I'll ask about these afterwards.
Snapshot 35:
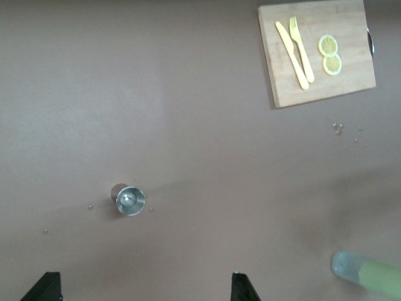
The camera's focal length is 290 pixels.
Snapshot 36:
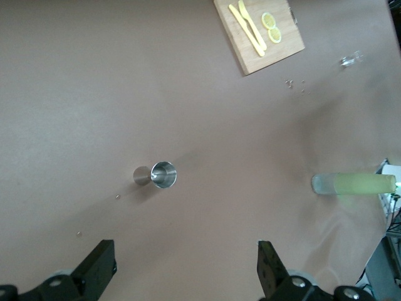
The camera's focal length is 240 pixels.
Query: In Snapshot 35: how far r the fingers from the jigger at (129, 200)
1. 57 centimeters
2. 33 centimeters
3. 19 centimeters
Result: 2. 33 centimeters
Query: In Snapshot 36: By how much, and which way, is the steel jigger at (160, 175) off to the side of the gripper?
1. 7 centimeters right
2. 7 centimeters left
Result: 2. 7 centimeters left
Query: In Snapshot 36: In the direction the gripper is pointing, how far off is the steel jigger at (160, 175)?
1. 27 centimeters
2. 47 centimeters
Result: 1. 27 centimeters
